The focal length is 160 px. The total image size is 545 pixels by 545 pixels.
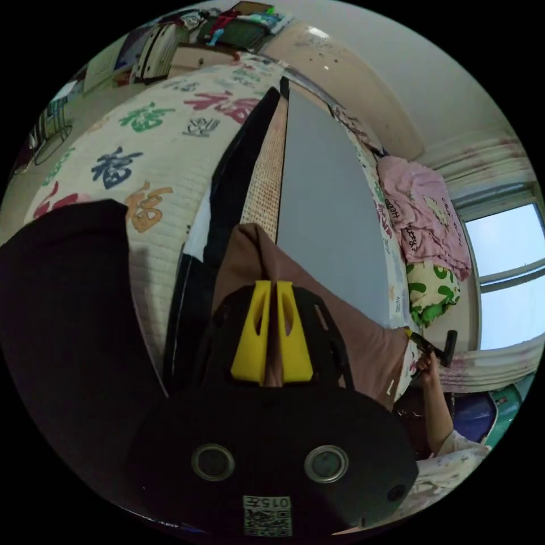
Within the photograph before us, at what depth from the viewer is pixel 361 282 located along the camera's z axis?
0.464 metres

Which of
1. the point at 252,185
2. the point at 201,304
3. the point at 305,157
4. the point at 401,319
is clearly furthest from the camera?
the point at 401,319

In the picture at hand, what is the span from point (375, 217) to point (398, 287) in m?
0.422

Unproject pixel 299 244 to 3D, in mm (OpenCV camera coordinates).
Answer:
(56, -73, 342)

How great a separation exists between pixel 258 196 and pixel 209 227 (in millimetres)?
135

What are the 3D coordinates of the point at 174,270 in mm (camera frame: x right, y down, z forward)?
(-149, -11, 211)

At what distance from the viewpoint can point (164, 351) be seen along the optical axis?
187mm

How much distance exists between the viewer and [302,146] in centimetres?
45.8

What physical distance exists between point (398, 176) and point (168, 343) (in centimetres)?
174.6

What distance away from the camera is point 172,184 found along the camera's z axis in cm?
21.9

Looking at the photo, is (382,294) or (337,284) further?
(382,294)

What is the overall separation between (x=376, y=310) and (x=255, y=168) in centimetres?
58.1

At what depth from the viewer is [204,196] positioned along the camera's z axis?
0.246m

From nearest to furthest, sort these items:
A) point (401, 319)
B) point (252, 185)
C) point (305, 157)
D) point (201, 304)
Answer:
point (201, 304) < point (252, 185) < point (305, 157) < point (401, 319)

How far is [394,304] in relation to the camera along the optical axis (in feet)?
2.204

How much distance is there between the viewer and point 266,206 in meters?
0.322

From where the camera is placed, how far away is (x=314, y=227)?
0.382 metres

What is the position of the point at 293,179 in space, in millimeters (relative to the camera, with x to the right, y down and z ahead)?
(52, -265, 380)

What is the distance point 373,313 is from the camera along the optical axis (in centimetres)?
48.1

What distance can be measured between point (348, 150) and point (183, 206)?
1102 mm

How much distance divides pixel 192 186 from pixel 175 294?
0.190 meters

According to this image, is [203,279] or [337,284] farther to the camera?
[337,284]

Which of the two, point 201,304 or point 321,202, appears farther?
point 321,202
